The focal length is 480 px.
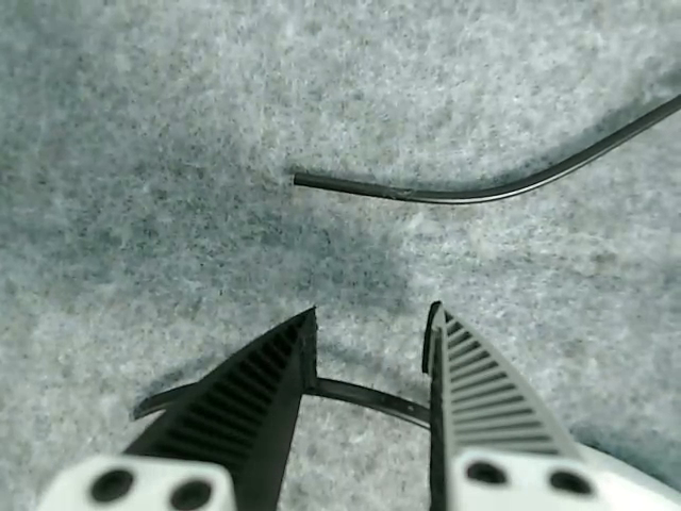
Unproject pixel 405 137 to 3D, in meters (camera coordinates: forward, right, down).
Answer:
(0.129, 0.018, -0.032)

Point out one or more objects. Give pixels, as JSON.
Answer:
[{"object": "thin black cable", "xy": [367, 400]}]

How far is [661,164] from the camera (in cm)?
12.9

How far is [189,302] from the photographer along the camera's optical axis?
5.35 inches

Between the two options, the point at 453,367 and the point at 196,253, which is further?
the point at 196,253

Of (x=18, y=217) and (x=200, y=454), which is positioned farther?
(x=18, y=217)

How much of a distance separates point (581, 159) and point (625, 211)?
0.063 feet

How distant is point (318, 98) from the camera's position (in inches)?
5.03

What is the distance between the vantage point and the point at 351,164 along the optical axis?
13.0 cm

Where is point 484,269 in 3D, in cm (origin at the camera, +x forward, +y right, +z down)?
(13.3, 4.0, 0.4)

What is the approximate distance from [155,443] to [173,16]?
104 millimetres

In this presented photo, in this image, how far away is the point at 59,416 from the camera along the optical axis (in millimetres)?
142

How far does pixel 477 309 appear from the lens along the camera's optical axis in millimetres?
134

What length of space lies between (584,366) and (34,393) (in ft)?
0.52

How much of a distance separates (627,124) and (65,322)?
16.4 cm

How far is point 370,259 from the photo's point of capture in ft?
0.44

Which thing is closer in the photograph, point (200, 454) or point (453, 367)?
point (200, 454)

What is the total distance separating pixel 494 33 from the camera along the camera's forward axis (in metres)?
0.12
